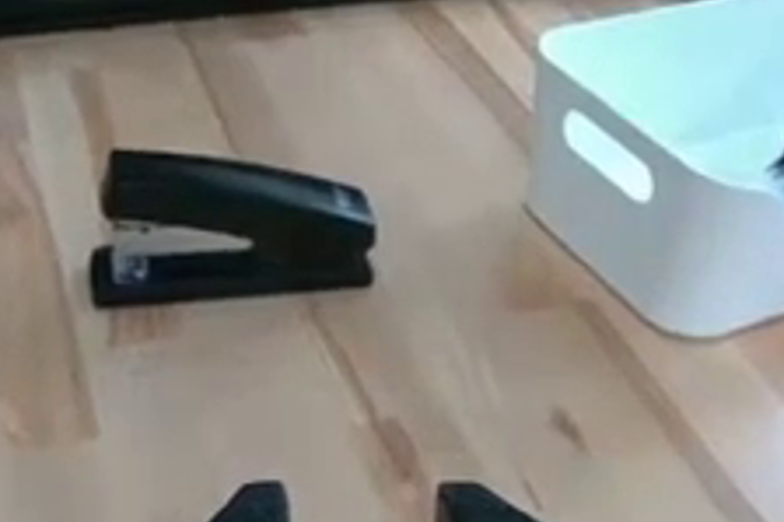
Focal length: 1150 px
If you rescaled a life-size picture of the white bin at (684, 89) to the real size of the black stapler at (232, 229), would it get bigger?
No
If this photo were printed on thin paper and viewed from the front, which side would the black stapler be on, left or right?
Left
A tally swapped the sizes of the two items. Which item, the white bin at (684, 89) or the black stapler, did it record as the large one?
The black stapler
